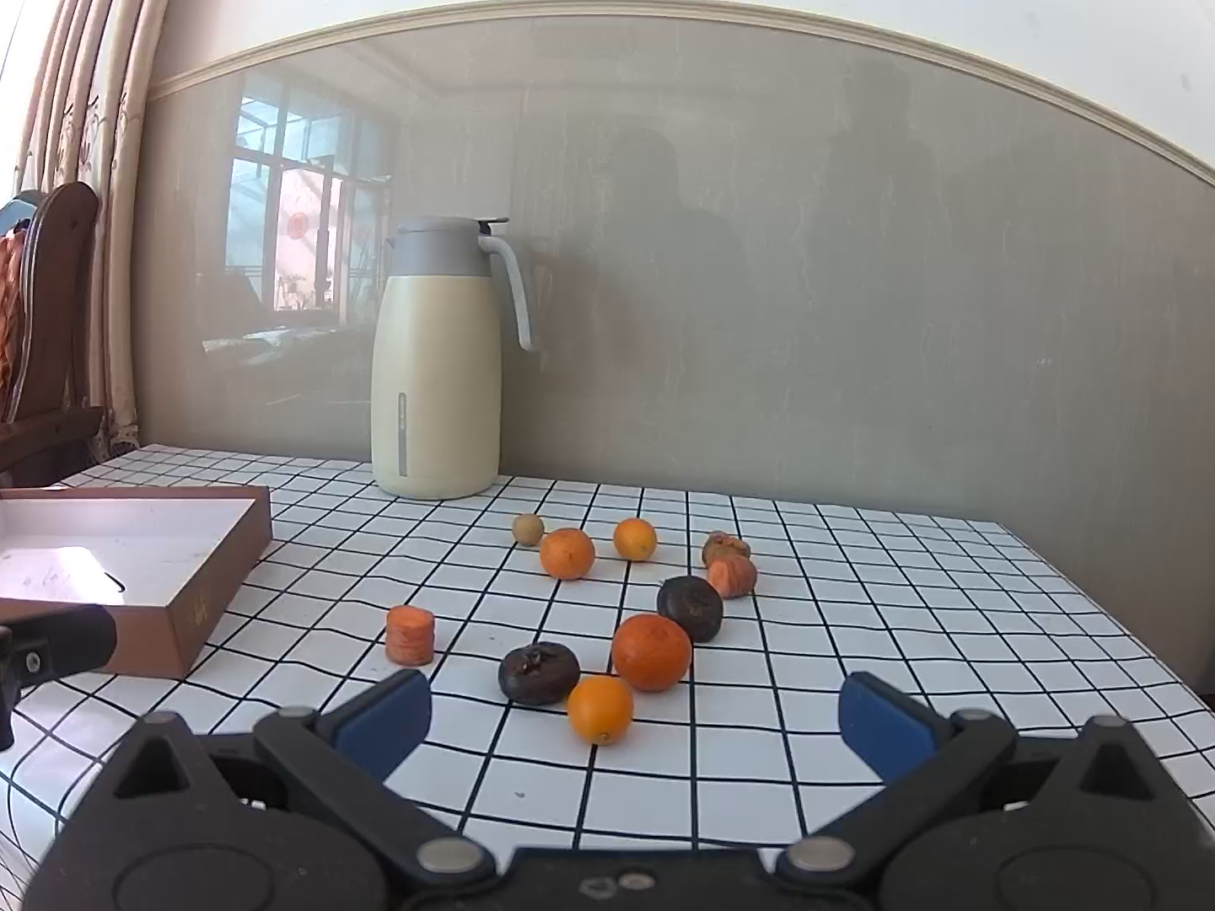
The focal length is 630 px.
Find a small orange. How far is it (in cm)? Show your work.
Location: (599, 710)
Edge pixels: (600, 676), (600, 744)
Span in pixels = 744 - 676 = 68 px
Actual span ≈ 3.2 cm
Depth = focal length × actual span / span in pixels = 630 × 3.2 / 68 = 29.6 cm
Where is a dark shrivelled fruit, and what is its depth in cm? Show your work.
Location: (688, 599)
Edge pixels: (664, 581), (719, 628)
Span in pixels = √((719 - 664)² + (628 - 581)²) = 72 px
Actual span ≈ 4.5 cm
Depth = focal length × actual span / span in pixels = 630 × 4.5 / 72 = 39.4 cm
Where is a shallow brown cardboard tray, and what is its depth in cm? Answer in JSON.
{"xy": [163, 637], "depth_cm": 26.5}
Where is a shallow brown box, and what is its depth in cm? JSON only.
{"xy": [163, 557], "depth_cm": 39.6}
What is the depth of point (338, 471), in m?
0.64
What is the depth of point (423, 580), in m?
0.43
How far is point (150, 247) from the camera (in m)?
0.64
